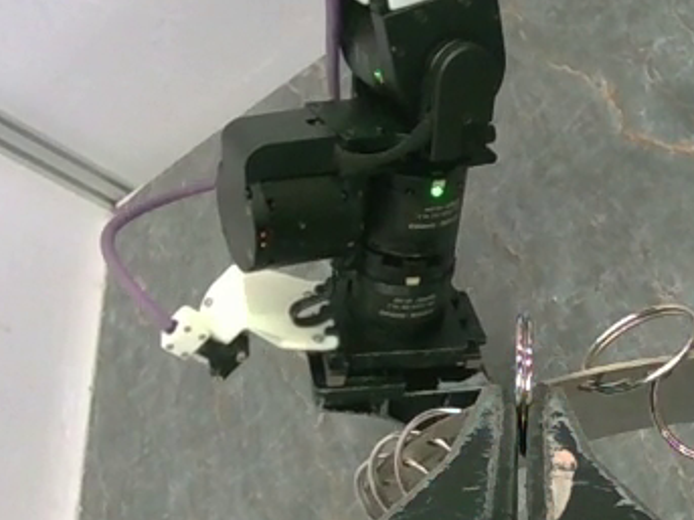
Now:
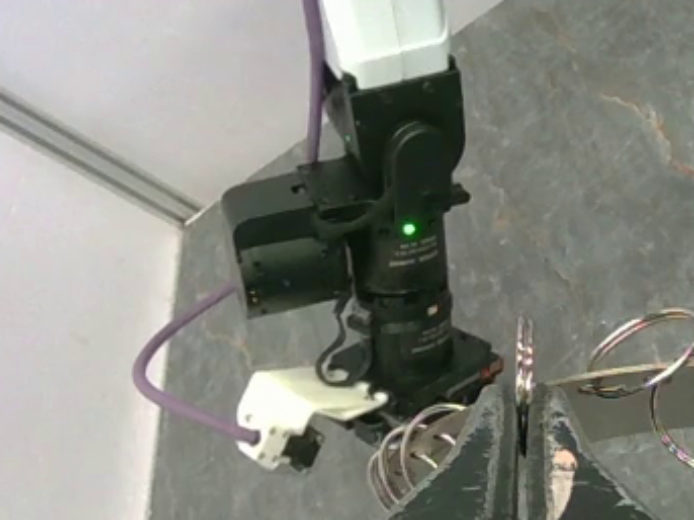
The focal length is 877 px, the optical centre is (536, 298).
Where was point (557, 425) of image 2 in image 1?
on the gripper
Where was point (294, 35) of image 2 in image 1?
[228, 5]
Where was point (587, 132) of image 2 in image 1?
[536, 102]
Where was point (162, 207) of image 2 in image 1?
[91, 188]
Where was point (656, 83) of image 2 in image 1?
[607, 51]
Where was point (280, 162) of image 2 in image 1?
[216, 140]
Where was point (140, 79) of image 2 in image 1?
[63, 52]
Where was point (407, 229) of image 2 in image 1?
moved
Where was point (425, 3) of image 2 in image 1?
moved
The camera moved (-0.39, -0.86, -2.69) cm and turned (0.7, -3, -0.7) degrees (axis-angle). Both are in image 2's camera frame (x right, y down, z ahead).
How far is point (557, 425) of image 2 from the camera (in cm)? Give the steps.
Same point in image 1: it moves with the camera, so can't triangulate
Estimated depth ≈ 12.3 cm
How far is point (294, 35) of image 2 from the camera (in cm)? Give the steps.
Same point in image 1: (228, 5)
Lens distortion: small
Corrected for the turn = (228, 5) rotated by (-0.7, 3, 0.7) degrees = (283, 18)
Parallax in y = 18 - 35 = -17 px
Pixels from centre = 18 - 298 = -280 px
Depth = (focal length × move down - pixels from centre × move ahead) / parallax = (877 × (-0.86) - (-280) × (-2.69)) / (-17) = (-754.22 - 753.2) / (-17) = -1507.42 / (-17) = 88.7 cm
